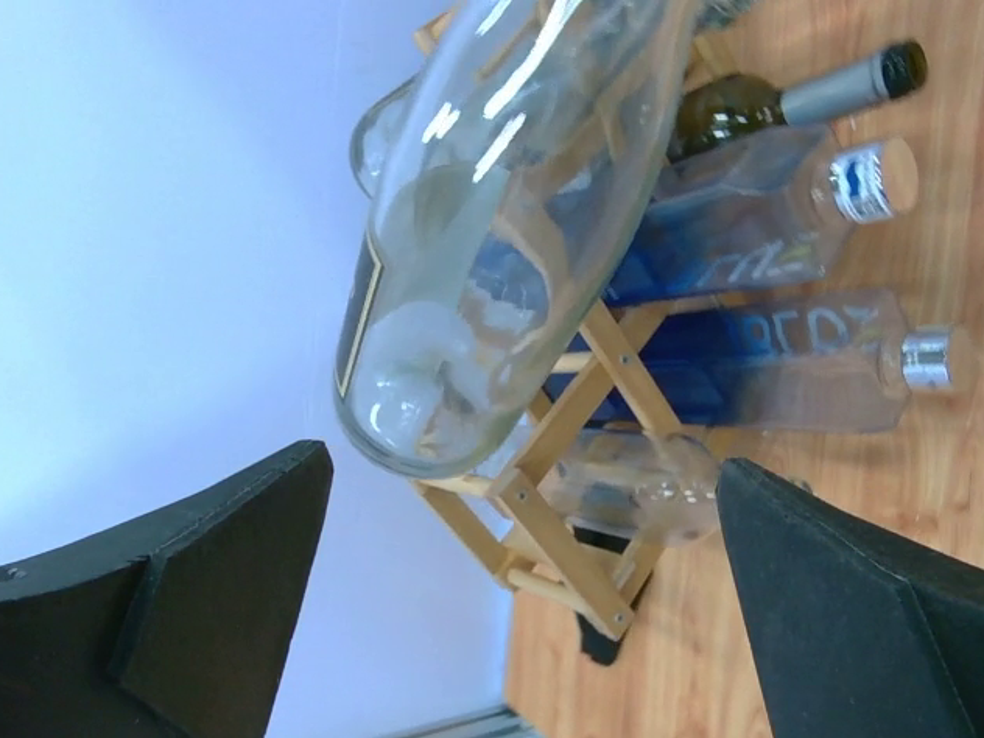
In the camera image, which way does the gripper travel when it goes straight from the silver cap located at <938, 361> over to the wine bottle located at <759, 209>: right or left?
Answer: left
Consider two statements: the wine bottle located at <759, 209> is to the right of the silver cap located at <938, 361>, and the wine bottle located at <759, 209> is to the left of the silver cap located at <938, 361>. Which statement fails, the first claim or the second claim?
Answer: the first claim
